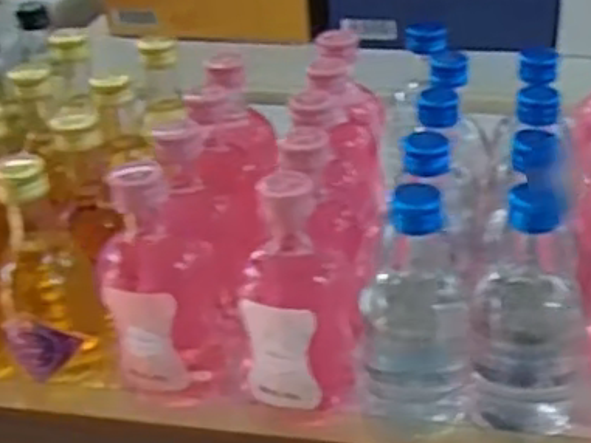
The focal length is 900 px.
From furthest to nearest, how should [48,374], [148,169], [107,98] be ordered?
[107,98]
[48,374]
[148,169]

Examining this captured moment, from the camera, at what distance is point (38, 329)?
0.359 meters

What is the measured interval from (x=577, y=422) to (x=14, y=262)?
22.6 cm

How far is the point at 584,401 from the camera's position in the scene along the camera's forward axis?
0.340 m

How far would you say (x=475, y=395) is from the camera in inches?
13.07

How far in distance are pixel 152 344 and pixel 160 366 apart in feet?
0.034

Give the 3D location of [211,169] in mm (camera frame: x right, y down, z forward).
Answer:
(-36, -22, 390)

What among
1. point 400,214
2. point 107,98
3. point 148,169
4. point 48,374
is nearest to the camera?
point 400,214

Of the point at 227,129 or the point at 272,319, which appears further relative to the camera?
the point at 227,129

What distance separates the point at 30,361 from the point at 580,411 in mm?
216

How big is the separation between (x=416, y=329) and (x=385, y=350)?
0.59 inches

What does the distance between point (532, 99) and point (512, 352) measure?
0.105 metres

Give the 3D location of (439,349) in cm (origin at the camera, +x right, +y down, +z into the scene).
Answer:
(5.4, 4.8, 33.0)

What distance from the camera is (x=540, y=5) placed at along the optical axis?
0.616m

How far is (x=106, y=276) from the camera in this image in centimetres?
34.5

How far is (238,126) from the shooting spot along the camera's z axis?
41.1 centimetres

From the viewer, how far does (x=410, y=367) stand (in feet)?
1.071

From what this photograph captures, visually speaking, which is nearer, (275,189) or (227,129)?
(275,189)

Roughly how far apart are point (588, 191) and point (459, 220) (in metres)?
0.057

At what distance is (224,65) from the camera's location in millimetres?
407

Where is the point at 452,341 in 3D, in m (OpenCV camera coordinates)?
(0.058, 0.045, 0.331)

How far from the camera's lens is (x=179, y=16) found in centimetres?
75.9

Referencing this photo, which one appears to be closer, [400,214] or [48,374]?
[400,214]
